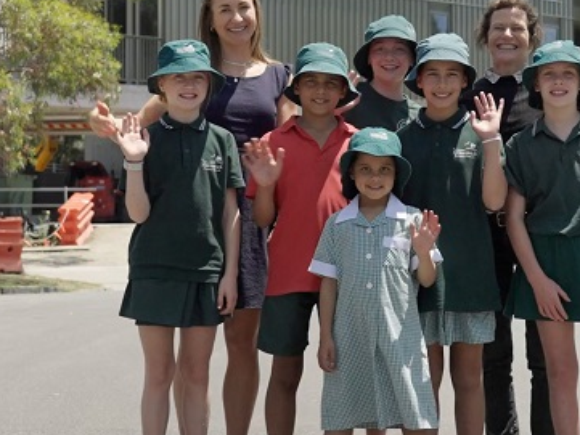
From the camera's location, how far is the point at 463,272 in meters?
5.28

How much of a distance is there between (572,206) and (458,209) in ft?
1.50

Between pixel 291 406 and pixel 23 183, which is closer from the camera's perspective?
pixel 291 406

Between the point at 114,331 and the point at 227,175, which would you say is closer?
the point at 227,175

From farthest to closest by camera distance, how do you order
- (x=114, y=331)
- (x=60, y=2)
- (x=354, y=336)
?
(x=60, y=2) > (x=114, y=331) > (x=354, y=336)

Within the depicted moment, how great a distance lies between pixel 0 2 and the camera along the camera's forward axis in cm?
2140

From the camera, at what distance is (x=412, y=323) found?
5.19 m

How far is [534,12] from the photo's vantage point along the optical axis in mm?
5940

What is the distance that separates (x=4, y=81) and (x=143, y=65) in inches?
490

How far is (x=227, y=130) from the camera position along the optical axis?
5744mm

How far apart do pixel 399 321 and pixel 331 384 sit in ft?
1.21

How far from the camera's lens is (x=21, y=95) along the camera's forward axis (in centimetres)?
2137

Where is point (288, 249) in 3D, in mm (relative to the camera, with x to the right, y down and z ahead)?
(-6, 132, 5437)

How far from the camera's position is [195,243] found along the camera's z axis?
546 centimetres

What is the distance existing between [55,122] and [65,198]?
6.20ft

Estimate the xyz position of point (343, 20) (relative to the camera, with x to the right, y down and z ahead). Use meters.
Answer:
(1.40, -5.22, 34.68)

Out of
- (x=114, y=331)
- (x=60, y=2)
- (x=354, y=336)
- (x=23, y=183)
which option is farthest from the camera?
(x=23, y=183)

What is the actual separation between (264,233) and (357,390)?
3.11ft

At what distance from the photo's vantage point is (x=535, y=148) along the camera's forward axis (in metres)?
5.24

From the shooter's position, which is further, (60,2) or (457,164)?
(60,2)

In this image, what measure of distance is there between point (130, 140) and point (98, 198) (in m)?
28.8

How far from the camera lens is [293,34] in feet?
111

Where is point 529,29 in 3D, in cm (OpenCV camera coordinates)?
(108, -85, 588)
